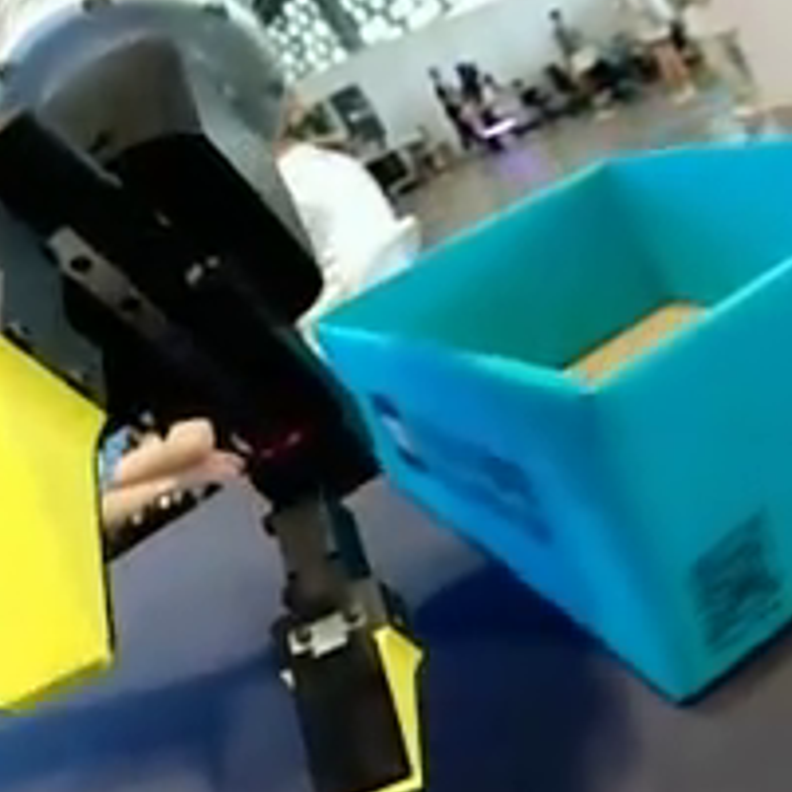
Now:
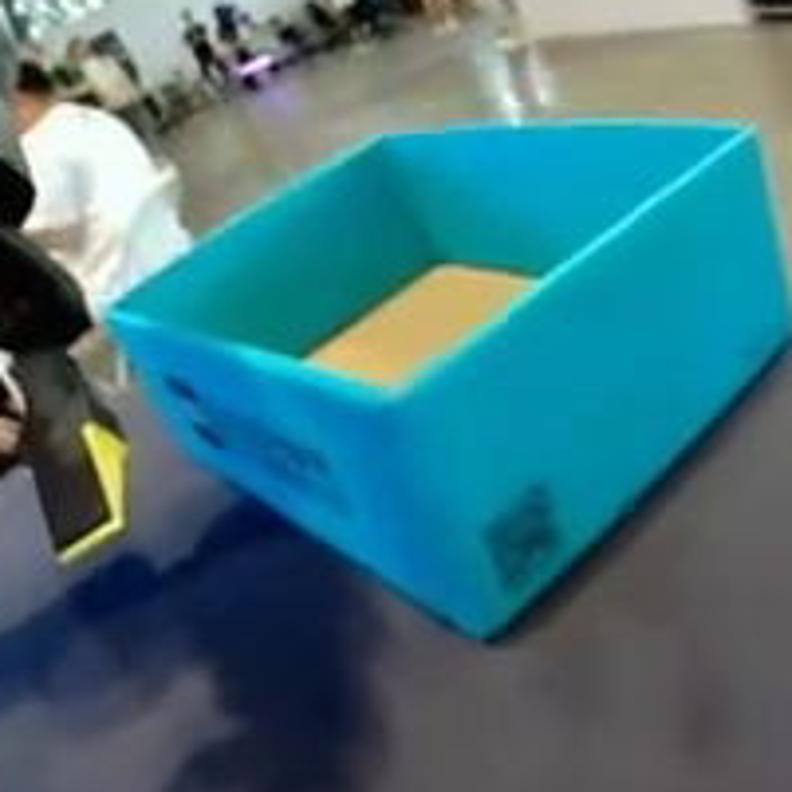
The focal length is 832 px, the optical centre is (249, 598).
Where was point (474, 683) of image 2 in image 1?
[673, 752]
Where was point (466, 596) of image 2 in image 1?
[667, 648]
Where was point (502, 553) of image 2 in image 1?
[709, 596]
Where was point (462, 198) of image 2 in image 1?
[688, 222]
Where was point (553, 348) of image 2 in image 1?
[775, 358]
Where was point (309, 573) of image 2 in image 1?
[501, 614]
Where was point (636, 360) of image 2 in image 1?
out of view
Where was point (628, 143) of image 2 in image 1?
out of view
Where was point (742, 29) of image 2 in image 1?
out of view
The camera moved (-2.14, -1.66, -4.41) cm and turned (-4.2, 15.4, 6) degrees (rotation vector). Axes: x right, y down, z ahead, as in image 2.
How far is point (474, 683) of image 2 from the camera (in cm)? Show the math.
Match in image 1: (673, 752)
Lens distortion: too large to triangulate
Estimated depth ≈ 37.3 cm
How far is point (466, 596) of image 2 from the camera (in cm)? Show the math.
Match in image 1: (667, 648)
Lens distortion: too large to triangulate
Estimated depth ≈ 37.2 cm
